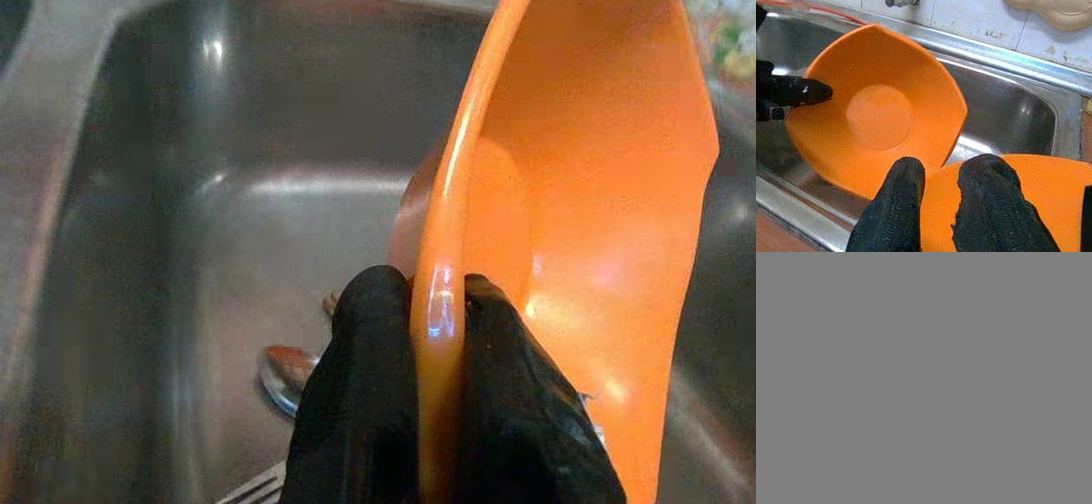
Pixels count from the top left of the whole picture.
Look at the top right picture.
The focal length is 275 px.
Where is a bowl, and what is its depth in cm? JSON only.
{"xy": [873, 115], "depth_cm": 35.6}
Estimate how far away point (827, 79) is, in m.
0.328
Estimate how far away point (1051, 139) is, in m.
0.346
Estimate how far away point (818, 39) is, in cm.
63.9
